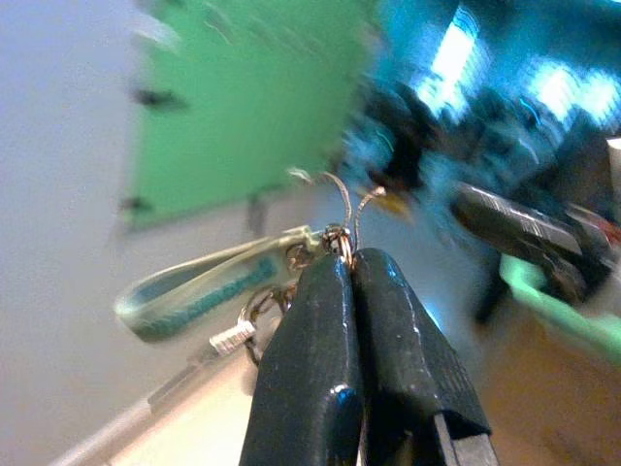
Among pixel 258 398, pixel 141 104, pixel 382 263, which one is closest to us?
pixel 258 398

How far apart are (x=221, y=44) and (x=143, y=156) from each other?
18.8 centimetres

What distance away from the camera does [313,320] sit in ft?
0.213

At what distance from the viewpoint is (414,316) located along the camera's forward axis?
68 millimetres

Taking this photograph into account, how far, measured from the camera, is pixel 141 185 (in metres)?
0.551

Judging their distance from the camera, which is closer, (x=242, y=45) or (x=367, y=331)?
(x=367, y=331)

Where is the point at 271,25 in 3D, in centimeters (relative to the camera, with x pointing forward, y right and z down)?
(59.6, -6.5, -32.2)

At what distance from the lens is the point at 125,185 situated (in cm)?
53.0

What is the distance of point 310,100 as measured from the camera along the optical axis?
0.794 metres

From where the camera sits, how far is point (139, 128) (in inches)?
19.78

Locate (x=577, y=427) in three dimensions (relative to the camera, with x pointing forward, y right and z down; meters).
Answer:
(0.840, 0.562, 0.405)

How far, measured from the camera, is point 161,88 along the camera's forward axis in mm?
499

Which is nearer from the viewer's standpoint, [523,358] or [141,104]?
[141,104]

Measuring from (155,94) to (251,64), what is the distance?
17.3cm

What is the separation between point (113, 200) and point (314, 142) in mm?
480

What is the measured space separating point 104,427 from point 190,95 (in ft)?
2.086

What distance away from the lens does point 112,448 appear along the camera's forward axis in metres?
0.767
